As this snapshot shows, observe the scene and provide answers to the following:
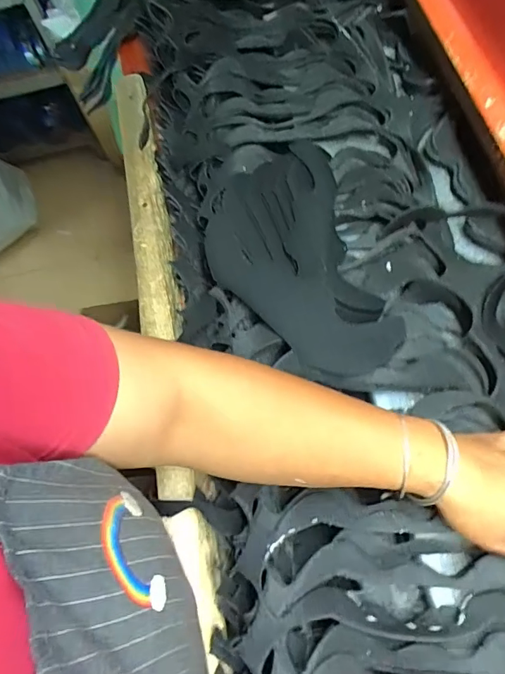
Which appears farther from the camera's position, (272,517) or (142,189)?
(142,189)

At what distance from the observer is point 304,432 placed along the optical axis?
331 millimetres

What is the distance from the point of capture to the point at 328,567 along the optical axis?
14.26 inches

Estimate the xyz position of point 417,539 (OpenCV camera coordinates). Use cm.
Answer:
(13.8, 16.9, 38.8)

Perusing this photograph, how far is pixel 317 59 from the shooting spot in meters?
0.630

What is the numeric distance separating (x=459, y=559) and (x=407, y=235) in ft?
1.018

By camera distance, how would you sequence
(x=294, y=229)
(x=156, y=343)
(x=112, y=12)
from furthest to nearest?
1. (x=112, y=12)
2. (x=294, y=229)
3. (x=156, y=343)

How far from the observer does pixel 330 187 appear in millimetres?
537

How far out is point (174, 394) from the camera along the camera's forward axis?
321 mm

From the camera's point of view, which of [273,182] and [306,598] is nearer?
[306,598]

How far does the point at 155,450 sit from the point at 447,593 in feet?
0.872

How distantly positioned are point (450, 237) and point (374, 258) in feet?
0.295

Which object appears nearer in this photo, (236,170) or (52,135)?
(236,170)

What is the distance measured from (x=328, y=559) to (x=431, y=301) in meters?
0.267

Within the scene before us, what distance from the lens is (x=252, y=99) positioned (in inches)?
24.23

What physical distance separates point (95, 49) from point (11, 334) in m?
0.672

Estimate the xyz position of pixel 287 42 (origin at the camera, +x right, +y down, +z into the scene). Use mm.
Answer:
(48, -404, 637)

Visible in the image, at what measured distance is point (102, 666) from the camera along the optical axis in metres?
0.199

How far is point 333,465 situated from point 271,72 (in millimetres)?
544

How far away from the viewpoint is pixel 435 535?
0.383 meters

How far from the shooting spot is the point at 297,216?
51.0 centimetres

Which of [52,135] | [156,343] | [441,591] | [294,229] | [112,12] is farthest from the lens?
[52,135]

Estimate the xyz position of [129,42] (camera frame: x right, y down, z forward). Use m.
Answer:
(-0.183, -0.438, 0.690)
